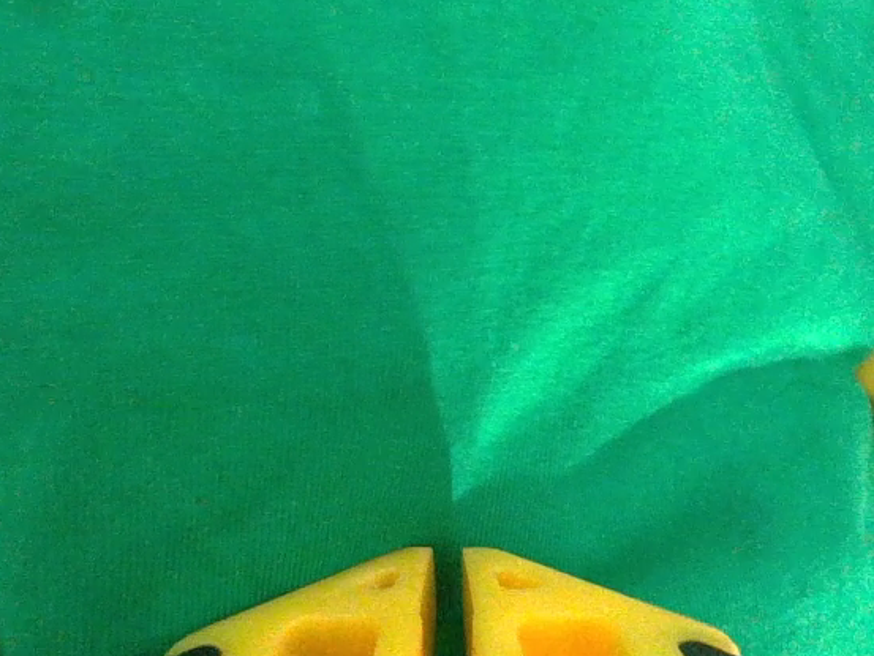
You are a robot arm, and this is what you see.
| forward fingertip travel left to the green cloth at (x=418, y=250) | 0.026 m. |
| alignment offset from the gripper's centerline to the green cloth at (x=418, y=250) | 0.004 m left; 0.043 m up. |
